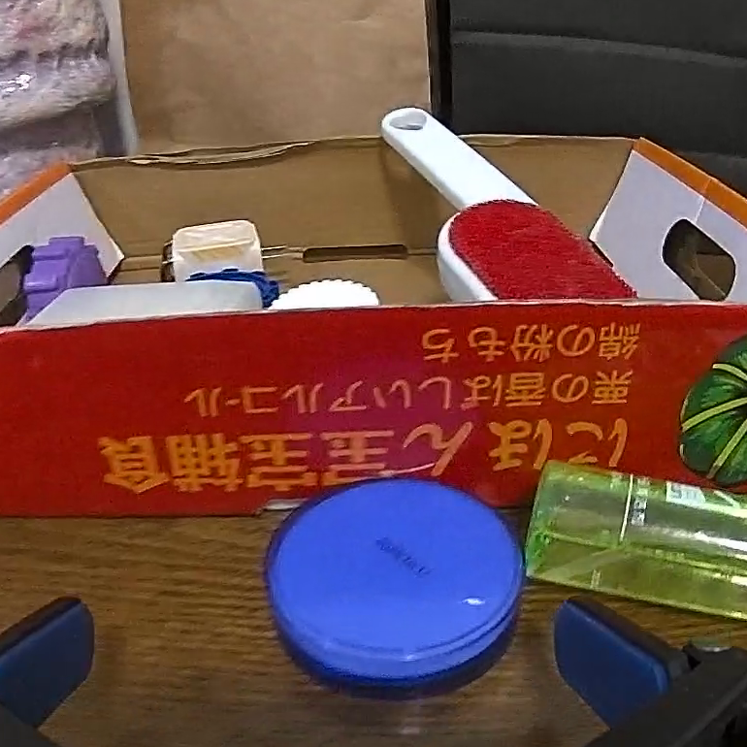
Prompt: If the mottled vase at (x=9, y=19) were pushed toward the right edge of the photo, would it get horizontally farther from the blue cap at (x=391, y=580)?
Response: no

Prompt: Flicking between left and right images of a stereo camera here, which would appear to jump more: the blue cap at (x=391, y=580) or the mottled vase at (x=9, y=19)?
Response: the blue cap

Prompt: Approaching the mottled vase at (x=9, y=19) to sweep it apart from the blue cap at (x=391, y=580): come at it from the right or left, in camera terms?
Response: right

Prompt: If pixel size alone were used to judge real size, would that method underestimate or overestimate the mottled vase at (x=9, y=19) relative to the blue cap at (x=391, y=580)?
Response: underestimate

